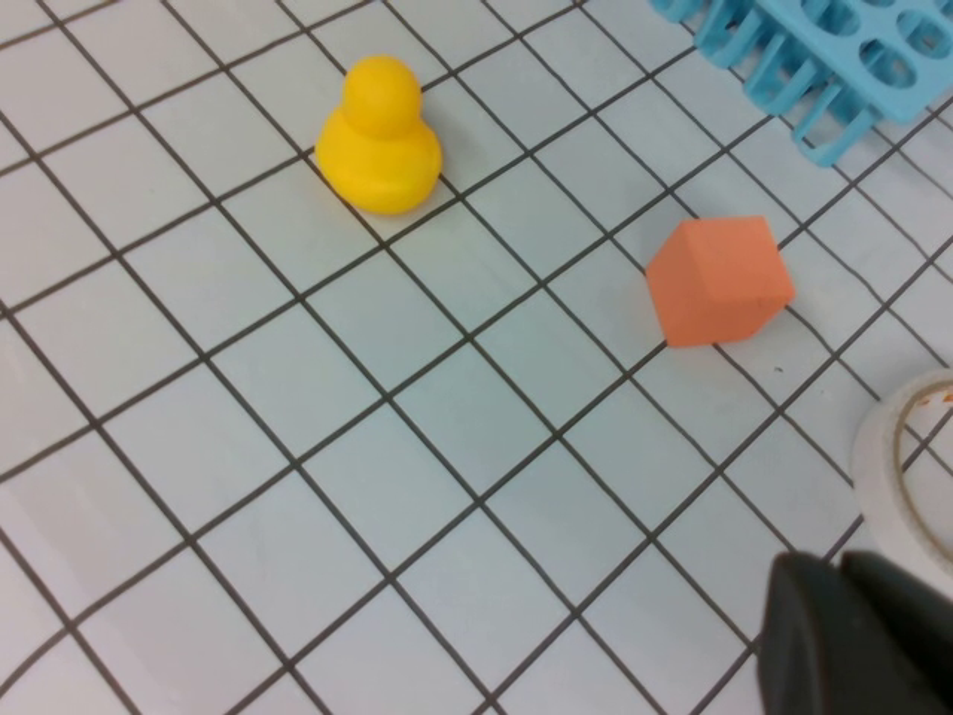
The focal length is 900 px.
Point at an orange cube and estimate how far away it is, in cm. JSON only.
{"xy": [716, 280], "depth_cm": 33.1}
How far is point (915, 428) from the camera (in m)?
0.371
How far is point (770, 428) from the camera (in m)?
0.354
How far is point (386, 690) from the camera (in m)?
0.283
